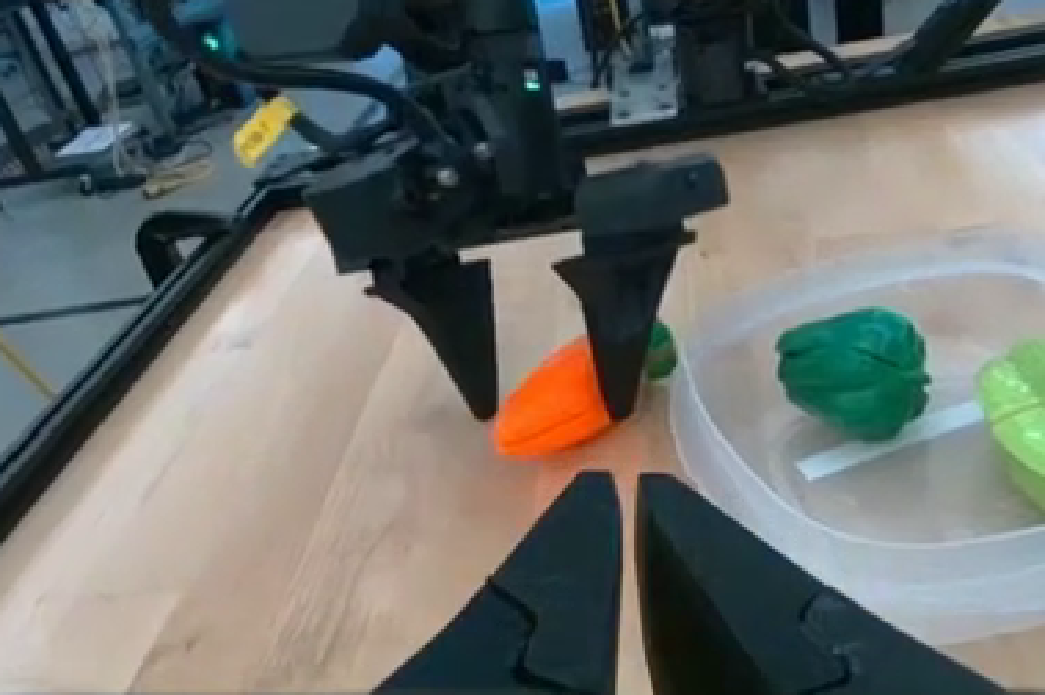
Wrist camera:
Q1. Along the viewing direction, how far away is the toy carrot near (552,415)?
A1. 37.3 cm

Q2. To grasp the dark green toy pepper, what opening width is needed?
A2. 5.2 cm

Q3. How far into the scene is the dark green toy pepper, counting from the camera?
A3. 32.7 cm

Q4. Distance from the toy carrot near (552,415) to the dark green toy pepper near (853,373)?
A4. 12.0 cm

